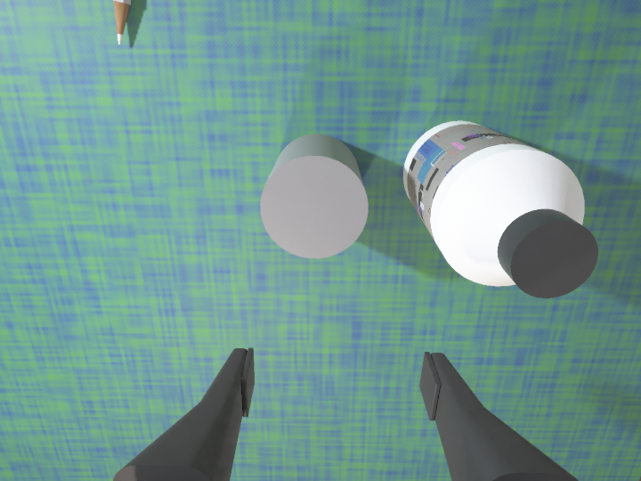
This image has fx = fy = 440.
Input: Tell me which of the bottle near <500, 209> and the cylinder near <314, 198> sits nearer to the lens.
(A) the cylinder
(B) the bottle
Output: B
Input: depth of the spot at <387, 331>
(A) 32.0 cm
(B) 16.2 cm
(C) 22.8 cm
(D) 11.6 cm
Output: A
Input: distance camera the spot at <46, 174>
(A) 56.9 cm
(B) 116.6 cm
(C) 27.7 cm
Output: C
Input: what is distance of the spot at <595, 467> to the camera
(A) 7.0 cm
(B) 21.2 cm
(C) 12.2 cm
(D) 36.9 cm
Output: D
